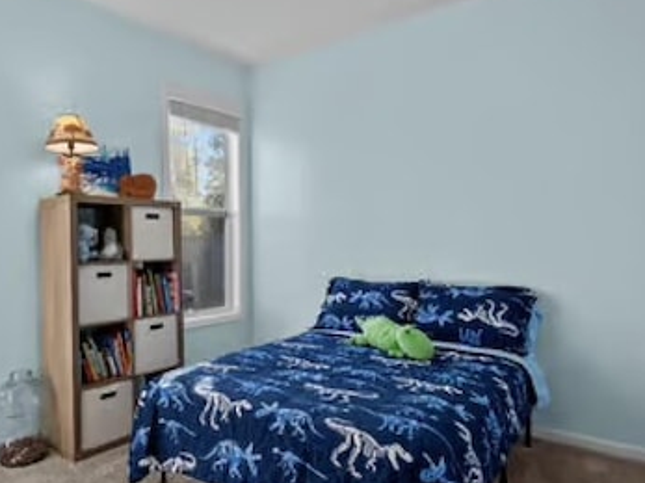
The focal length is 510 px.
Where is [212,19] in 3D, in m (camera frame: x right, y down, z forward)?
(-0.75, -1.48, 3.33)

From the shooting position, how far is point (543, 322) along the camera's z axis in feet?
10.2

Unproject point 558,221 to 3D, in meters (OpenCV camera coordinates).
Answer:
(1.26, -0.10, 3.07)

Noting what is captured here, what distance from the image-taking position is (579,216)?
119 inches

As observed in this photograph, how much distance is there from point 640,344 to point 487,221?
0.97 m

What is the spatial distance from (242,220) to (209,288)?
2.08ft

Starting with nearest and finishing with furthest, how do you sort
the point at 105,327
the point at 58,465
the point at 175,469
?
the point at 175,469
the point at 58,465
the point at 105,327

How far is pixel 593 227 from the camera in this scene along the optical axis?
298cm

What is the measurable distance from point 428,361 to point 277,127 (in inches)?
91.2

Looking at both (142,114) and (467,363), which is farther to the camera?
(142,114)

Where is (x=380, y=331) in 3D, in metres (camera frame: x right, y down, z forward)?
(0.28, 0.48, 2.74)

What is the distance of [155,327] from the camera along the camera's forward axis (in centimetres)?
301

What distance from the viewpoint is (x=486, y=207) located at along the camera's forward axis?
10.8 ft

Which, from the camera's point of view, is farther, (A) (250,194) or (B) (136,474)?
(A) (250,194)

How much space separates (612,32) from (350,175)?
164 cm

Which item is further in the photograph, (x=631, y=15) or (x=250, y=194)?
(x=250, y=194)

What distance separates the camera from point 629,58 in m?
2.91

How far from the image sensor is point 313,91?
3947 millimetres

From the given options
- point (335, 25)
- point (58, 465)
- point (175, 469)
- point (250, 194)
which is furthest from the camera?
point (250, 194)

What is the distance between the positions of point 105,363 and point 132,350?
0.18m

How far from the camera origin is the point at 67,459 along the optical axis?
8.04 ft

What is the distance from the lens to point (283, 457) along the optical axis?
5.71 feet

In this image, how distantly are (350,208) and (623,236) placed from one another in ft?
5.25
